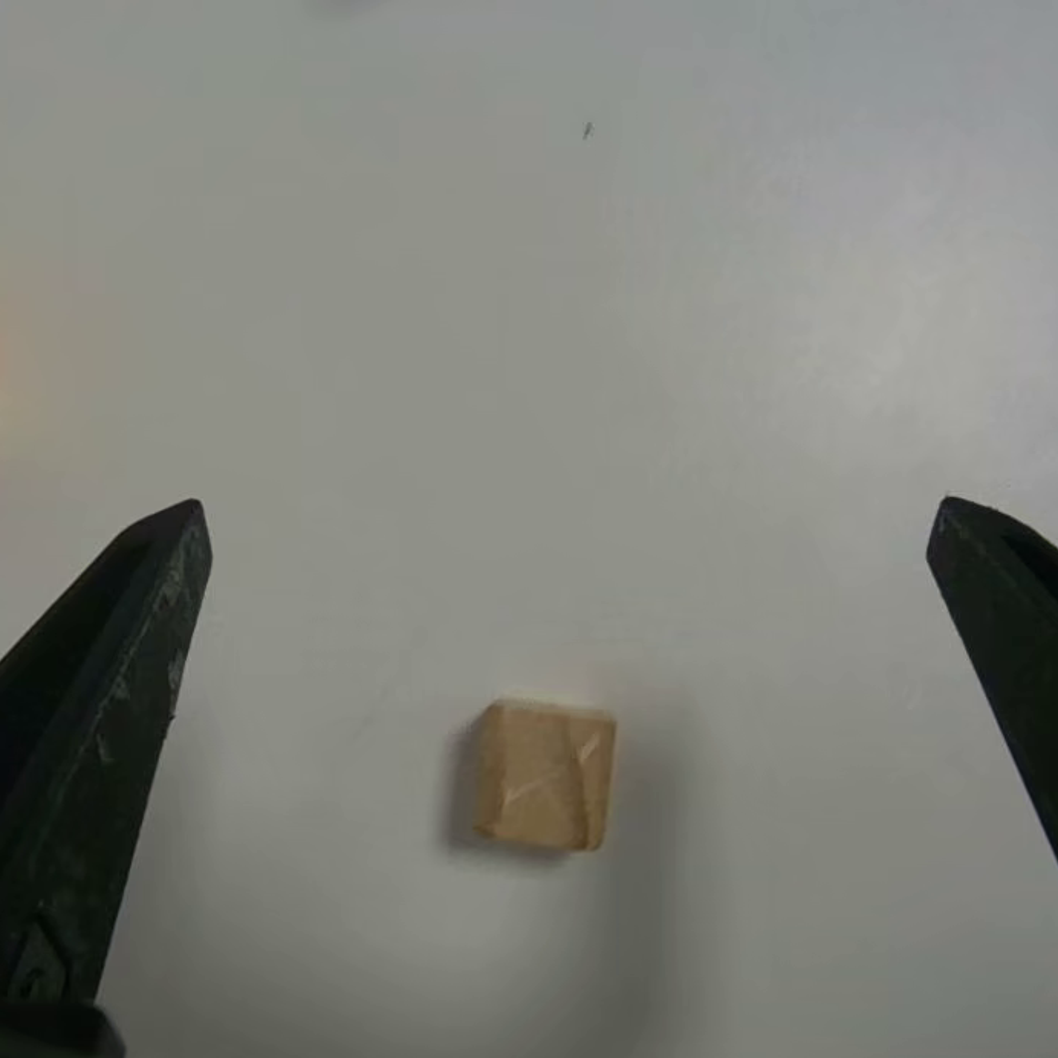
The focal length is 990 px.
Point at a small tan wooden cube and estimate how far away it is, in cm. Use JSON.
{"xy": [548, 775], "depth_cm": 19.8}
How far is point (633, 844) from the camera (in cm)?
21.2
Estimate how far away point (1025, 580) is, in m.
0.099
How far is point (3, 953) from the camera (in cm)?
6.6
